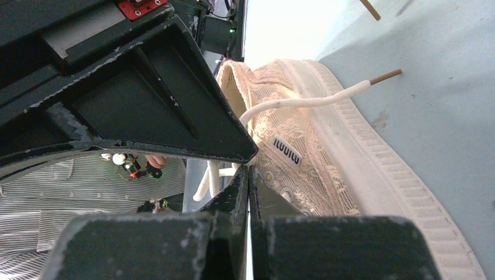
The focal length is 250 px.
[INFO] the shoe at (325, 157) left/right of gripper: Right.
